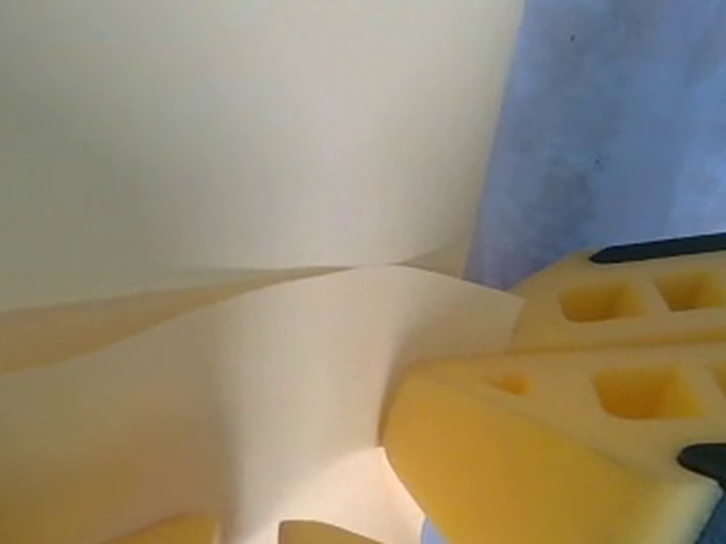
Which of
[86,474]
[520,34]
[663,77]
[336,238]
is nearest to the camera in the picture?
[86,474]

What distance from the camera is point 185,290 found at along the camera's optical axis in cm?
8.1

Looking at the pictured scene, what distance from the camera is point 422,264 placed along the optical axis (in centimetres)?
11.5

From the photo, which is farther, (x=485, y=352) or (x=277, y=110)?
(x=485, y=352)

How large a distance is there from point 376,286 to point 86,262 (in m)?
0.04

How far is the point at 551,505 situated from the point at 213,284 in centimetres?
4.1

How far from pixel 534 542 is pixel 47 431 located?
5.2 centimetres

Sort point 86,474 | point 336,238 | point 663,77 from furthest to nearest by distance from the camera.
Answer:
point 663,77
point 336,238
point 86,474

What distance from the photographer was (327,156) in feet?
0.30

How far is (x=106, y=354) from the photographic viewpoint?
74 mm

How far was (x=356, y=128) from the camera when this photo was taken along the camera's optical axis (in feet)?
0.31

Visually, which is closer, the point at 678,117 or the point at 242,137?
the point at 242,137

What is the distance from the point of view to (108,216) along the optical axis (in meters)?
0.07

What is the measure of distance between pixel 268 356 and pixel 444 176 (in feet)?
0.12

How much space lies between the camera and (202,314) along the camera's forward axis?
83 mm

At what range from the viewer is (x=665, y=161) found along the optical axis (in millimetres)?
182

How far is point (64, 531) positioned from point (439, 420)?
0.152 feet

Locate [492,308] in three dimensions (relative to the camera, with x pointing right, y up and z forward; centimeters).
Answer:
(1.6, -0.5, 11.5)

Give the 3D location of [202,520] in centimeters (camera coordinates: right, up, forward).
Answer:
(-1.6, -2.5, 8.7)

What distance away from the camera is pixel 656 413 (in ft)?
0.33

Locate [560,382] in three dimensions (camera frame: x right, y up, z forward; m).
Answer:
(0.022, -0.012, 0.101)
